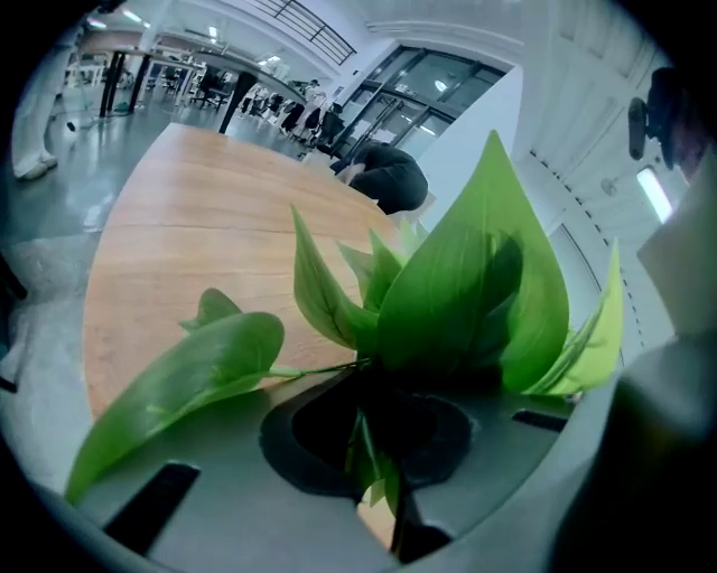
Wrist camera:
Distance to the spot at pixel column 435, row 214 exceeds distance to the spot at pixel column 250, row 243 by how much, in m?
2.50
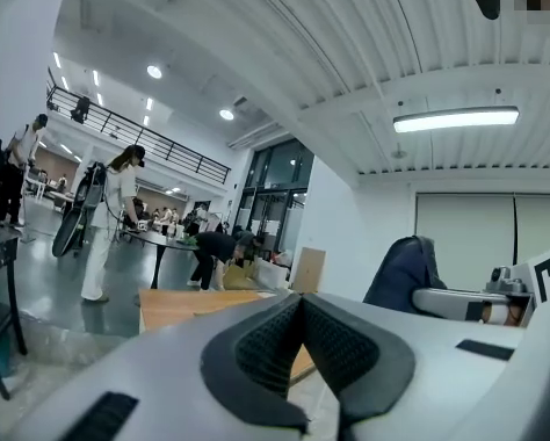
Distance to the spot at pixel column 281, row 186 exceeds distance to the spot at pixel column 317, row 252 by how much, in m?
1.79
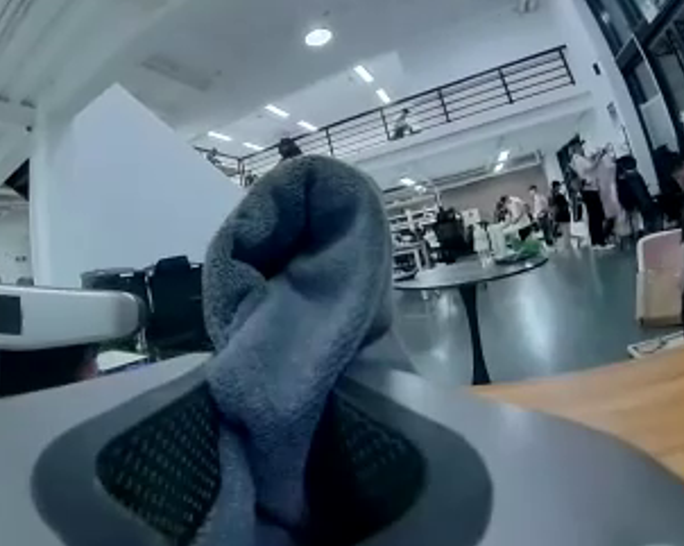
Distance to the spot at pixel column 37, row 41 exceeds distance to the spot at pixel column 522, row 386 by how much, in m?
0.31
